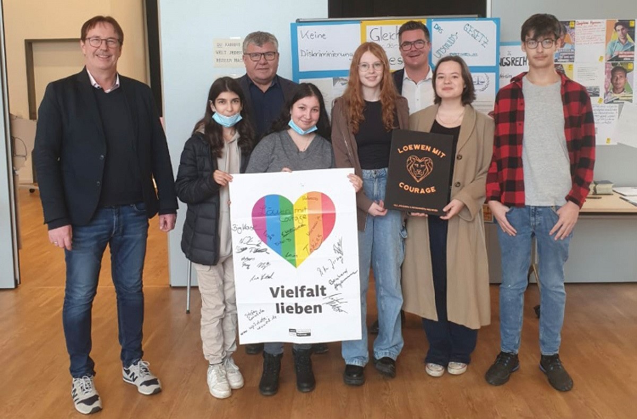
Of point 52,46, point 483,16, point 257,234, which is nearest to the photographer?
point 257,234

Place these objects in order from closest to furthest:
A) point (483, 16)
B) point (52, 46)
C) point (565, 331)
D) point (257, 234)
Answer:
1. point (257, 234)
2. point (565, 331)
3. point (483, 16)
4. point (52, 46)

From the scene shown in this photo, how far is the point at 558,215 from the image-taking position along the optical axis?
268 centimetres

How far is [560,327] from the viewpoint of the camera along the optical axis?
287 cm

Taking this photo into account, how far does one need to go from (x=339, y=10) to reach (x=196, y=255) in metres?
2.42

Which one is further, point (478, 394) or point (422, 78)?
point (422, 78)

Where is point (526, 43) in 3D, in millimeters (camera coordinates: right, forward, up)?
(863, 2635, 690)

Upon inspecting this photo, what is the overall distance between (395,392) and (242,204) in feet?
3.52

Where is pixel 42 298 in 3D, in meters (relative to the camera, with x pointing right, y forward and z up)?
(-1.86, 4.27, -0.60)

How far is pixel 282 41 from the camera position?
431 cm

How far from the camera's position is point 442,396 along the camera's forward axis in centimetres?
276

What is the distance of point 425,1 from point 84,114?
3019 millimetres

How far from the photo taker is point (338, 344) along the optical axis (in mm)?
3400

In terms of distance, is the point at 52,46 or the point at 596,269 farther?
the point at 52,46

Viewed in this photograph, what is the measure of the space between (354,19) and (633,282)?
2666mm

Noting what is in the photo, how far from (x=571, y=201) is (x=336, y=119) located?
1045 millimetres

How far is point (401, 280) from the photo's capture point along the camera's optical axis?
2.94 meters

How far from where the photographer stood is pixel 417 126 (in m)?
2.83

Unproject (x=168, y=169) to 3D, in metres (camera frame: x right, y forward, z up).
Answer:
(-0.68, 2.87, 0.18)

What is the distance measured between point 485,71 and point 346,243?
200cm

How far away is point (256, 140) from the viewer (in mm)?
2828

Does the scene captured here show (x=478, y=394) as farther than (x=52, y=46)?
No

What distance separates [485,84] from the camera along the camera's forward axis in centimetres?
408
